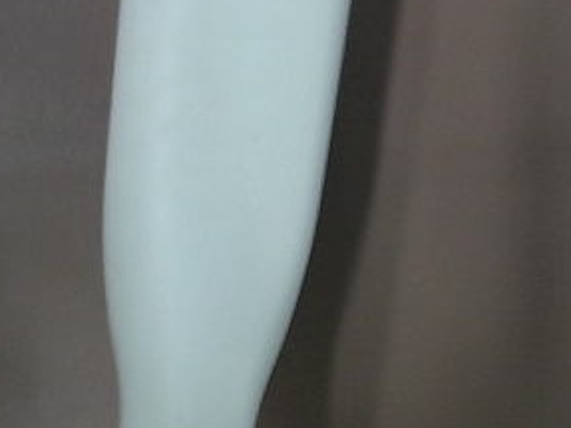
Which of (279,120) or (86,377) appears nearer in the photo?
(279,120)

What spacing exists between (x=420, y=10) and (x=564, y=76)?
3.7cm

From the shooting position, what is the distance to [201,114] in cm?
15.7

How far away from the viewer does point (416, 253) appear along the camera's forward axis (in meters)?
0.222

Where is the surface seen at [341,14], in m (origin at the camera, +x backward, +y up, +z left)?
(-0.166, 0.034, -0.009)

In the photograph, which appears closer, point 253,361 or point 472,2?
point 253,361

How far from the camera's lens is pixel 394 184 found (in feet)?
0.726

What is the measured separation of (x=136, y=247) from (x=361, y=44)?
8.7 centimetres

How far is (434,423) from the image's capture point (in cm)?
22.4

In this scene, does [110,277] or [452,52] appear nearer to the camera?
[110,277]

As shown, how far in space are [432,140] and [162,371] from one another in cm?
9.5

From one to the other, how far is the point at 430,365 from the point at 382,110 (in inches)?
2.41

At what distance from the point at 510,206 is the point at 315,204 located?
0.249 ft

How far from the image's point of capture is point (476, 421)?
226 mm

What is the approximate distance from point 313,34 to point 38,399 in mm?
110

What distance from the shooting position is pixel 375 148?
0.220 metres

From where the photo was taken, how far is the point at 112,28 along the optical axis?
212 mm

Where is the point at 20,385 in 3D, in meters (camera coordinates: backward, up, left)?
(-0.211, -0.040, 0.062)

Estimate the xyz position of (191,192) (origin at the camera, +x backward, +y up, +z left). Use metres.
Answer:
(-0.157, 0.004, 0.016)

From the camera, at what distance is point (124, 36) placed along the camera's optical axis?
159 millimetres

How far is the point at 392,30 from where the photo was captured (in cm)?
22.0
